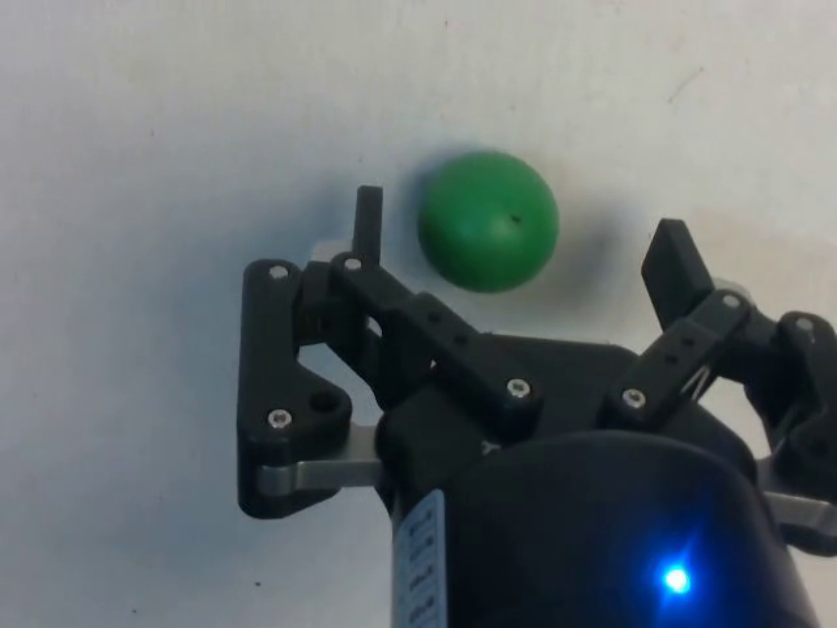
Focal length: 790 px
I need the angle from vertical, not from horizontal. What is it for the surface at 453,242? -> approximately 61°
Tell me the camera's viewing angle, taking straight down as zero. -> approximately 37°
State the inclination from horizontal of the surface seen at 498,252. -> approximately 7°
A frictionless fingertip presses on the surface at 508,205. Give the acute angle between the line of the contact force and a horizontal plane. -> approximately 47°
